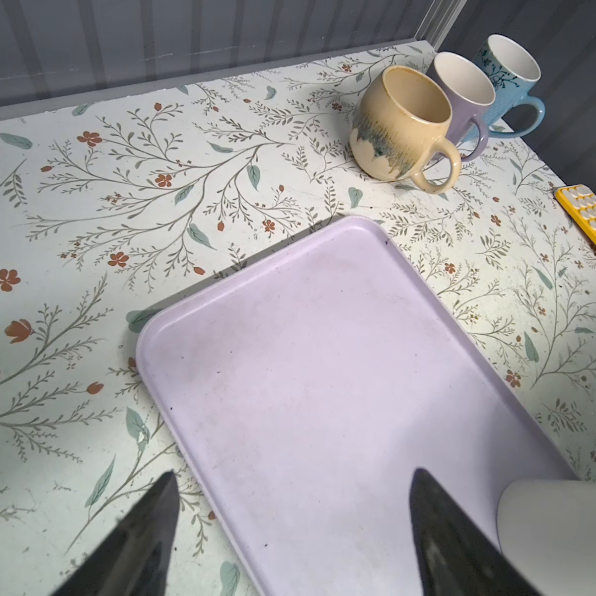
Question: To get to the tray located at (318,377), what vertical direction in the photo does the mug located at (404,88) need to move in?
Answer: down

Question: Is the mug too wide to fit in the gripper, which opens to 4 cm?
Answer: yes

